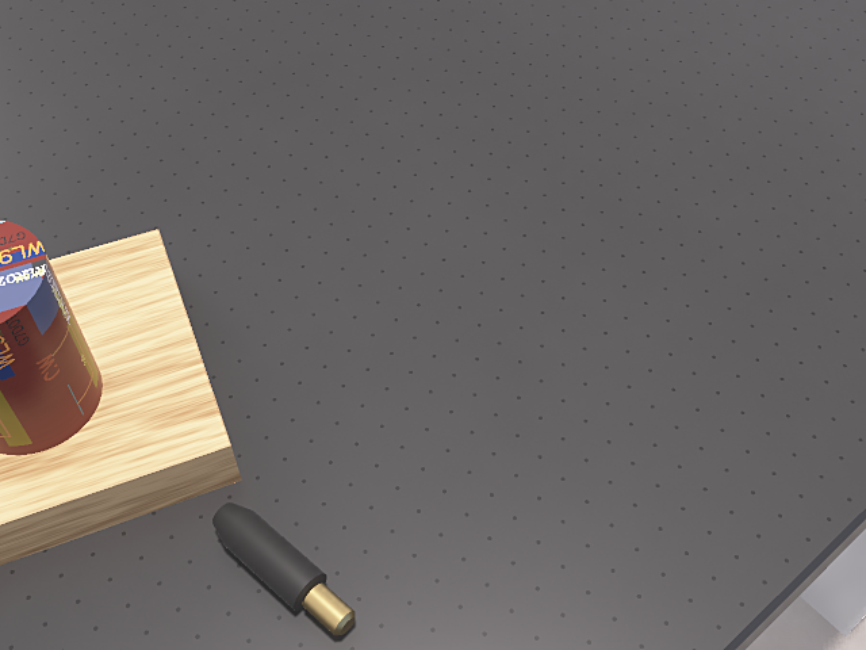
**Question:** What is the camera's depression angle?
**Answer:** Approx. 52 deg

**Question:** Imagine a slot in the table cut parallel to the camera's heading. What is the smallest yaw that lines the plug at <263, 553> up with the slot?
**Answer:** Approx. 49 deg

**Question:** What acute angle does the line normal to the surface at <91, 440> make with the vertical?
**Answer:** Approx. 0 deg

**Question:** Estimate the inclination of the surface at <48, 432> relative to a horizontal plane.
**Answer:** Approx. 90 deg

